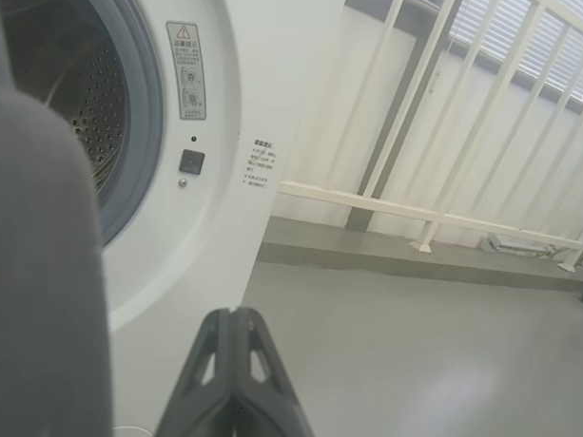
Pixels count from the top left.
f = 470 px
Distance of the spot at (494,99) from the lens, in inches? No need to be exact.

70

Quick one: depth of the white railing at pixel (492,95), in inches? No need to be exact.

70

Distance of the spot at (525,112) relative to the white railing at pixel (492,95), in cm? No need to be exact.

18

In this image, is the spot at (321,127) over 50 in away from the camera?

yes

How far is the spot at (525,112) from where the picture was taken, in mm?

1847

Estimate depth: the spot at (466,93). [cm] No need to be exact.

174

